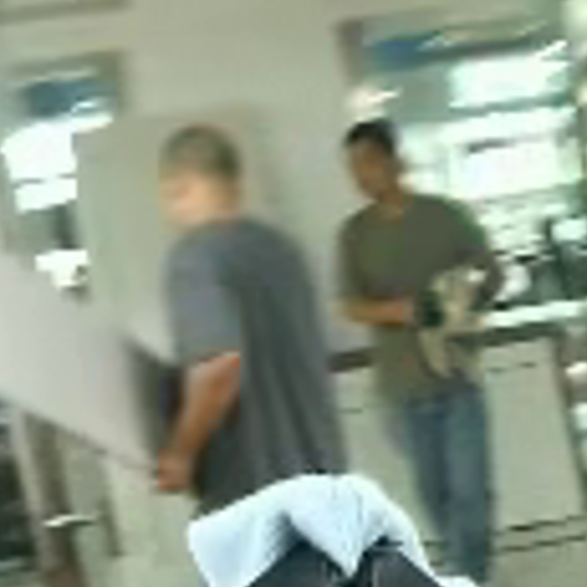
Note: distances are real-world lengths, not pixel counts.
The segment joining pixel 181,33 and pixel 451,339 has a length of seventy-five centimetres.
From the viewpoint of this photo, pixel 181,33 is two hundred thirty-one centimetres away.
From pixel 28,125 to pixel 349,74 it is fifty-nine centimetres.
